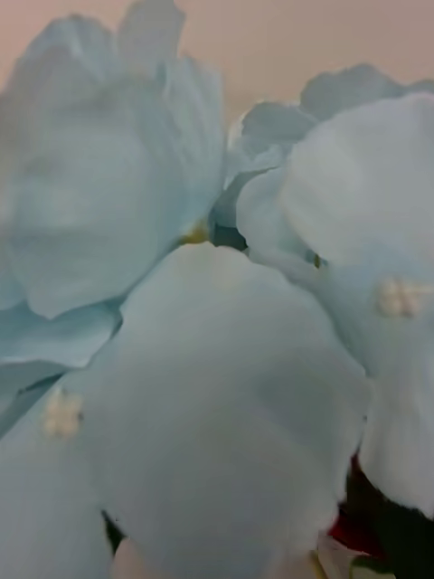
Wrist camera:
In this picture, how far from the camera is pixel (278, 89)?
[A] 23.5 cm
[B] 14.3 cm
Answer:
B
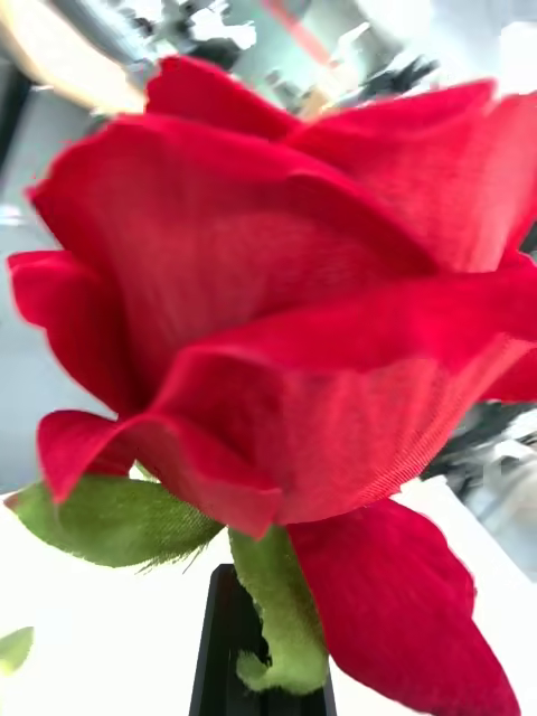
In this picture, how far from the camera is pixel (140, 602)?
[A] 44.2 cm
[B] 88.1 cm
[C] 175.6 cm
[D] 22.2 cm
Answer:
A
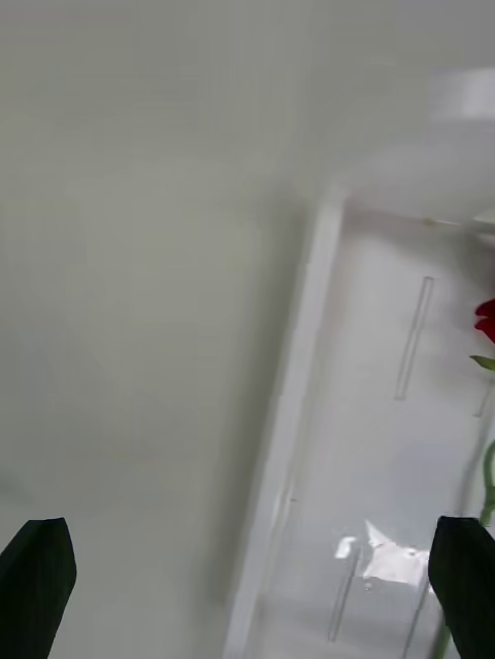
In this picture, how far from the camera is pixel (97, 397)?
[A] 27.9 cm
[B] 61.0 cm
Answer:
A
